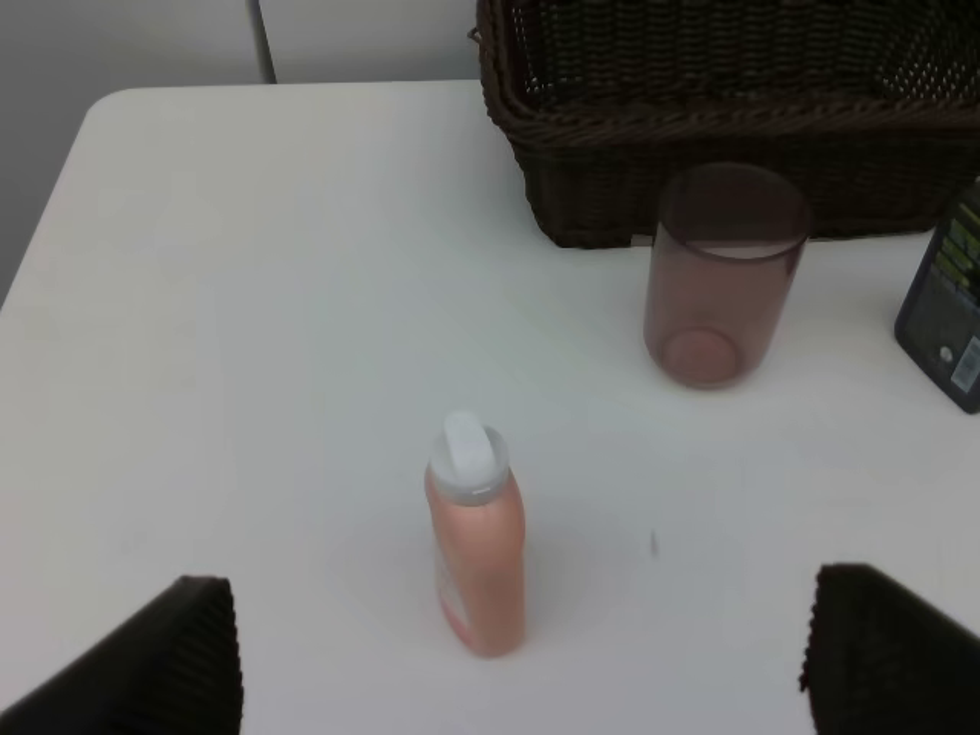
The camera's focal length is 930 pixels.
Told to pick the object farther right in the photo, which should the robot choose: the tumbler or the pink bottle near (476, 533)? the tumbler
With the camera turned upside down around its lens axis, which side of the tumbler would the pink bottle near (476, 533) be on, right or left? right
